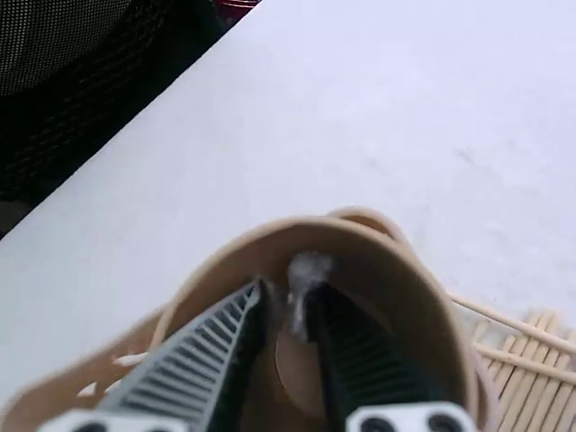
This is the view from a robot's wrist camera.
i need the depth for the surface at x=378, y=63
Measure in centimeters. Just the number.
31.5
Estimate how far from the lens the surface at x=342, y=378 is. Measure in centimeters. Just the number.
9.0
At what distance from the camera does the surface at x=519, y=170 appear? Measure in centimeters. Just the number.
26.3
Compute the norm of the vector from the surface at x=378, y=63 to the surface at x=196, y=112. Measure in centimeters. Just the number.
15.3
